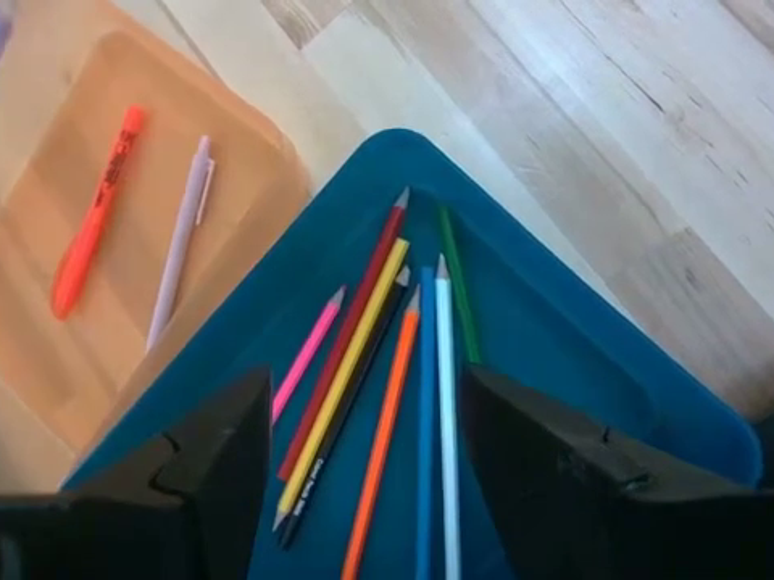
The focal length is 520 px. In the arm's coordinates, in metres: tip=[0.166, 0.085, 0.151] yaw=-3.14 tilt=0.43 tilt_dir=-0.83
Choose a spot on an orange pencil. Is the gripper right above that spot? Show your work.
Orange pencil: at (408, 327)
Spot straight below the gripper: (429, 315)
Error right in the picture: about -0.010 m
Error up in the picture: about -0.006 m
Picture right, in the arm's axes = (cos(yaw), sin(yaw)) = (cos(-3.14), sin(-3.14)) = (-1.000, -0.002)
Picture up, in the arm's axes = (-sin(yaw), cos(yaw)) = (0.002, -1.000)
Move = error right * picture right + error up * picture up = -0.010 * (-1.000, -0.002) + (-0.006) * (0.002, -1.000) = (0.010, 0.006) m
Target = tip + move = (0.166, 0.085) + (0.010, 0.006) = (0.176, 0.091) m
Distance to move = sqrt(0.010^2 + 0.006^2) = 0.012 m
Lined up (within 0.02 m)? 0.012 < 0.02, so yes
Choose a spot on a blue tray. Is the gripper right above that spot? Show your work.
Blue tray: at (563, 343)
Spot straight below the gripper: (429, 315)
Error right in the picture: about 0.064 m
Error up in the picture: about -0.012 m
Picture right, in the arm's axes = (cos(yaw), sin(yaw)) = (cos(-3.14), sin(-3.14)) = (-1.000, -0.002)
Picture up, in the arm's axes = (-sin(yaw), cos(yaw)) = (0.002, -1.000)
Move = error right * picture right + error up * picture up = 0.064 * (-1.000, -0.002) + (-0.012) * (0.002, -1.000) = (-0.064, 0.012) m
Target = tip + move = (0.166, 0.085) + (-0.064, 0.012) = (0.102, 0.097) m
Distance to move = sqrt((-0.064)^2 + 0.012^2) = 0.065 m
Lined up (within 0.02 m)? 0.065 >= 0.02, so no
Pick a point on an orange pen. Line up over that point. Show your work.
Orange pen: at (76, 263)
Spot straight below the gripper: (429, 315)
Error right in the picture: about -0.216 m
Error up in the picture: about 0.026 m
Picture right, in the arm's axes = (cos(yaw), sin(yaw)) = (cos(-3.14), sin(-3.14)) = (-1.000, -0.002)
Picture up, in the arm's axes = (-sin(yaw), cos(yaw)) = (0.002, -1.000)
Move = error right * picture right + error up * picture up = -0.216 * (-1.000, -0.002) + 0.026 * (0.002, -1.000) = (0.216, -0.026) m
Target = tip + move = (0.166, 0.085) + (0.216, -0.026) = (0.382, 0.059) m
Distance to move = sqrt(0.216^2 + (-0.026)^2) = 0.218 m
Already lined up (within 0.02 m)? 0.218 >= 0.02, so no
